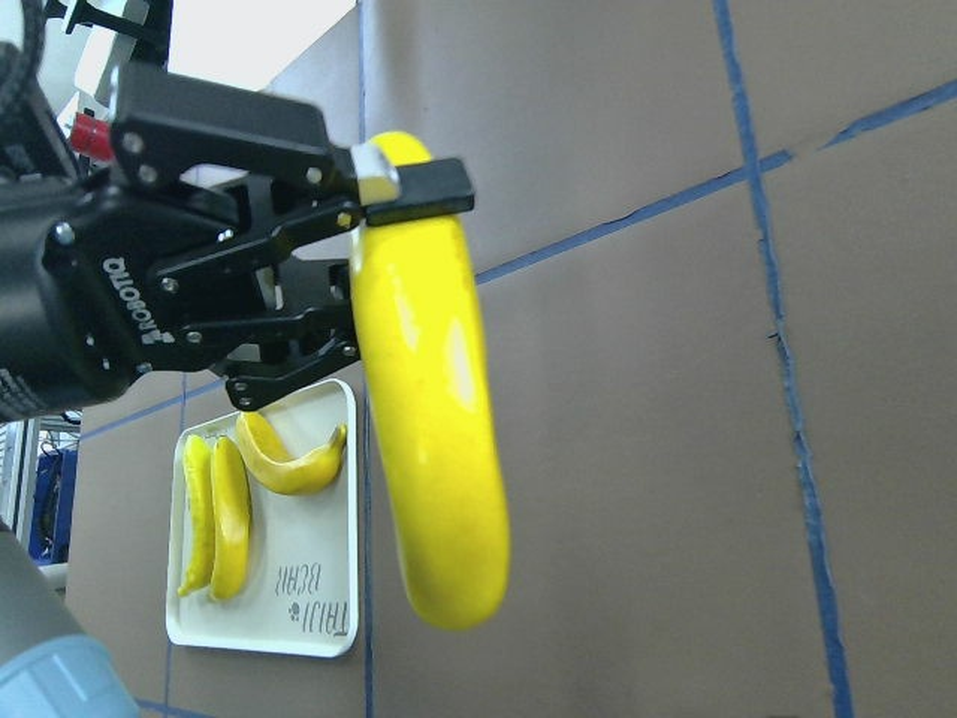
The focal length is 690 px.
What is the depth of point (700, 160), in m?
0.475
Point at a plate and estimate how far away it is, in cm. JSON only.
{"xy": [296, 602], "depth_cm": 70.7}
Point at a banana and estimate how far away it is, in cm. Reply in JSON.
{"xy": [416, 313], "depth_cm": 22.4}
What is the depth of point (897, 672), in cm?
35.1
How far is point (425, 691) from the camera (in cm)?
56.9
